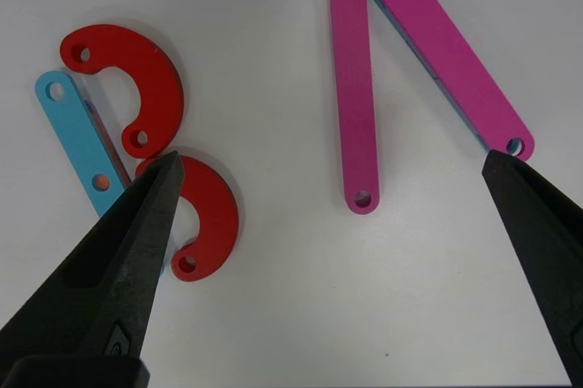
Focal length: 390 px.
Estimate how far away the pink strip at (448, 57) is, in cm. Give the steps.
Actual span ≈ 2.0 cm
Edges: (432, 69), (467, 43)
Span in pixels = √((467 − 432)² + (69 − 43)²) = 44 px
Depth = focal length × actual span / span in pixels = 390 × 2.0 / 44 = 17.7 cm
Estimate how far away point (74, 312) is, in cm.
6.9
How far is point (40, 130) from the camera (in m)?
0.210
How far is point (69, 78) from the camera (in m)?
0.193
